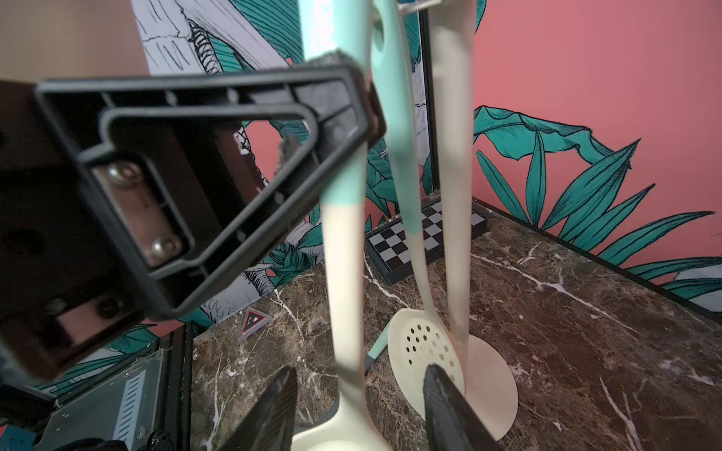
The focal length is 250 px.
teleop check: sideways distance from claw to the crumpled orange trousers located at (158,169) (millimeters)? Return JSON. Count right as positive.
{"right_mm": null}
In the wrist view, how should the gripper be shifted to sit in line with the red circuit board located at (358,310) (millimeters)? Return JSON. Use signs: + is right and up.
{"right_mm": null, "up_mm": null}
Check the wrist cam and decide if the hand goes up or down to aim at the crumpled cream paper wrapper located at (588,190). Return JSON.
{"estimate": null}
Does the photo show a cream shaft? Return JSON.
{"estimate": true}
